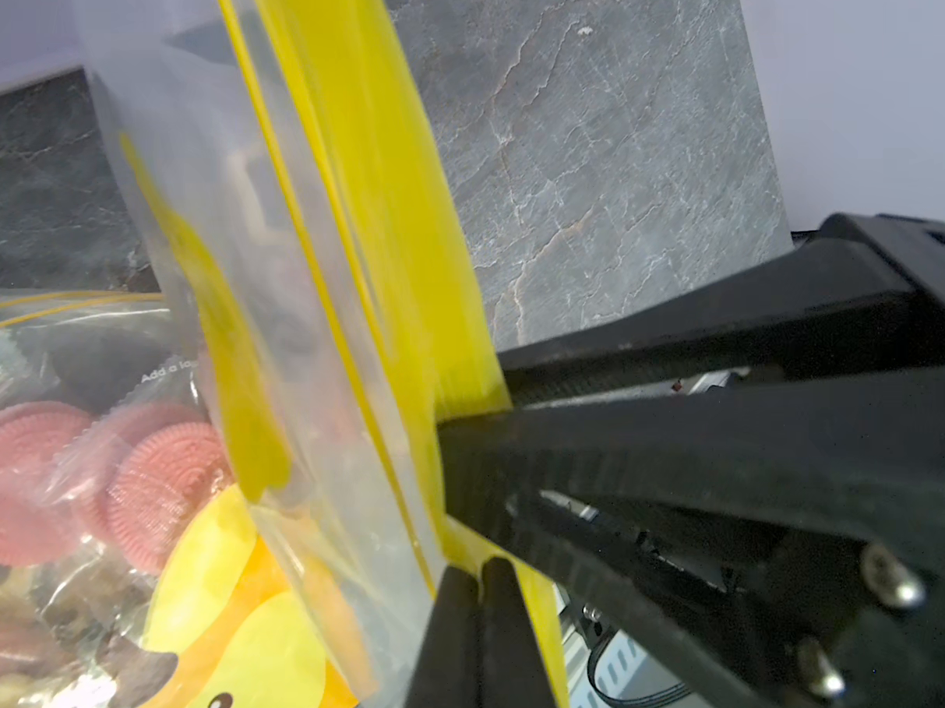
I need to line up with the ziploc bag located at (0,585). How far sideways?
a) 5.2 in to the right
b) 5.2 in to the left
b) 5.2 in to the left

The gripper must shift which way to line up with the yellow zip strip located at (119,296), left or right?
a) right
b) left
b) left

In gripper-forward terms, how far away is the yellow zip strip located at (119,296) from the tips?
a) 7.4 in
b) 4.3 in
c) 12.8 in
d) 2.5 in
b) 4.3 in

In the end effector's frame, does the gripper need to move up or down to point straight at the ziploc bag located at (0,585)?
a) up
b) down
b) down

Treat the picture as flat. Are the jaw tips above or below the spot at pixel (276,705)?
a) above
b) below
a) above

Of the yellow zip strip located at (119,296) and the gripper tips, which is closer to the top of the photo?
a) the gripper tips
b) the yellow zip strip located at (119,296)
b) the yellow zip strip located at (119,296)

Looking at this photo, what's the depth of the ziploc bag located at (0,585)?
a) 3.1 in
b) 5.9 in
b) 5.9 in

